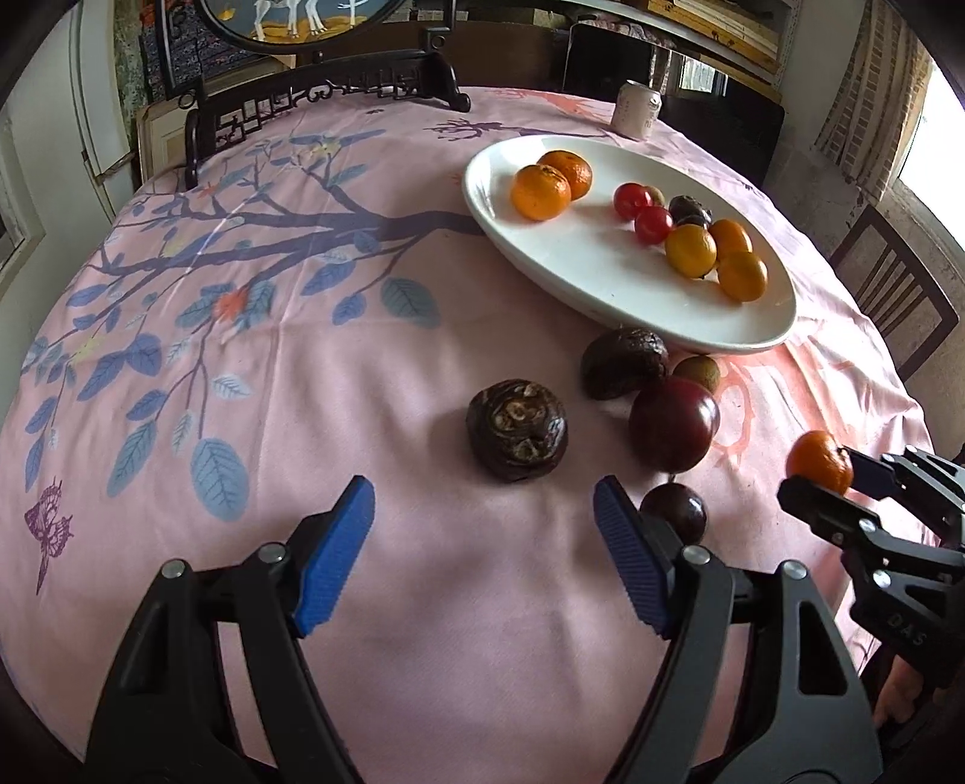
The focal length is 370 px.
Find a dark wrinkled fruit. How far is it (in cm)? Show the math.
Location: (516, 430)
Opposite edges: (508, 380), (527, 479)
Size in pixels = √((527 - 508)² + (479 - 380)²) = 101 px
Actual size ≈ 3.9 cm
Distance from the camera = focal length × actual size / size in pixels = 370 × 3.9 / 101 = 14.3 cm
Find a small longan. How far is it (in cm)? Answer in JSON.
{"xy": [698, 373], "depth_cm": 15.4}
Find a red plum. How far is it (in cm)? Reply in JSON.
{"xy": [673, 422], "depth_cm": 12.8}
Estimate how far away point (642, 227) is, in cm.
22.3
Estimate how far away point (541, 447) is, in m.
0.130
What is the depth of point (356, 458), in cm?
13.9
